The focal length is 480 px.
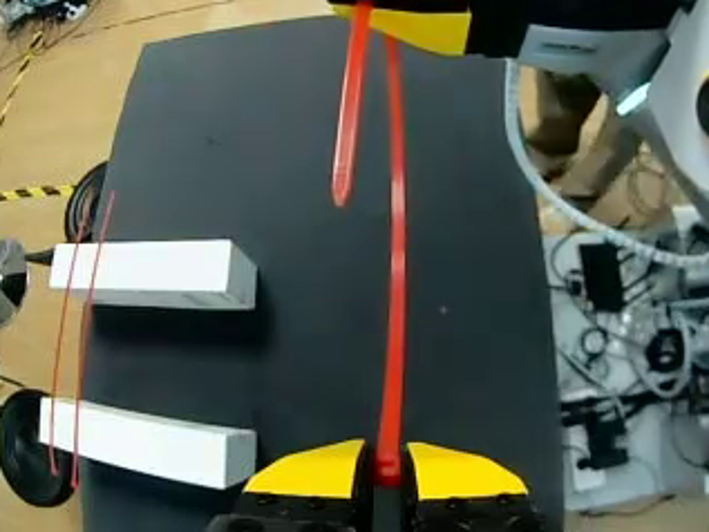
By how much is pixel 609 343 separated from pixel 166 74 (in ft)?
4.168

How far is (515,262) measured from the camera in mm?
620

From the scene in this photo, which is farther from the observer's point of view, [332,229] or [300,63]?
[300,63]

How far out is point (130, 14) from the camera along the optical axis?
77.17 inches

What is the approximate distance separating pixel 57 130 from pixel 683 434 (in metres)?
2.552

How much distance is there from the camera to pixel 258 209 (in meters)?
0.678

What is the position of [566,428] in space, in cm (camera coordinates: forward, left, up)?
(112.2, -55.7, -44.1)

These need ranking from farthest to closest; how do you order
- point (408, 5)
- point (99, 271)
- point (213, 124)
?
point (213, 124) → point (99, 271) → point (408, 5)

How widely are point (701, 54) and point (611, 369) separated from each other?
1.250 metres

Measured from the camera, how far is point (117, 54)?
1875mm

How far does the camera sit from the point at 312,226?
661 millimetres

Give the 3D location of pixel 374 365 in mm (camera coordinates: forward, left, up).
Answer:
(599, -25, -128)

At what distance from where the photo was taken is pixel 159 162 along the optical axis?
0.723 metres

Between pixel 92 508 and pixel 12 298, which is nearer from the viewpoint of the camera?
pixel 92 508

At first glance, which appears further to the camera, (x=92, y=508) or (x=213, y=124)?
(x=213, y=124)

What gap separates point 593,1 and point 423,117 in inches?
23.12

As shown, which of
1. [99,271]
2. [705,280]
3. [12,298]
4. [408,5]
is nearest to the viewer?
[408,5]

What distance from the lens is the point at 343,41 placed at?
75.6cm

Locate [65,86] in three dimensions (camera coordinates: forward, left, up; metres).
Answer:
(1.862, 1.415, 0.839)

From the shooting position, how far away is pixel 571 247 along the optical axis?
128.8 cm

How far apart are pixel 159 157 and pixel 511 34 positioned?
700 millimetres

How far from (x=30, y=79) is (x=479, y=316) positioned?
252.7 centimetres

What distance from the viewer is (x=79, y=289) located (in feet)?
1.818
